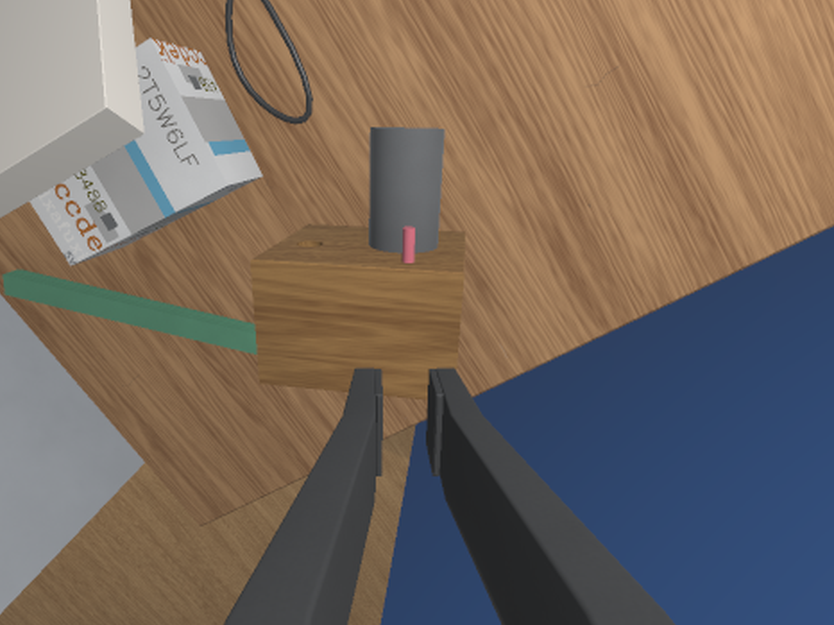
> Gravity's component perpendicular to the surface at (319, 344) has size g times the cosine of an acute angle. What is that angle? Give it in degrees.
0°.
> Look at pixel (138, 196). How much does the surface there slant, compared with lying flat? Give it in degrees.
0°.
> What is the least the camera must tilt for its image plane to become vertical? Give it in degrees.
69°.
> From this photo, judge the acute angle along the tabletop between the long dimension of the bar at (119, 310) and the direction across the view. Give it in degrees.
12°.
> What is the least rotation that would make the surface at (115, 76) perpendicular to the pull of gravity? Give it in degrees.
90°.
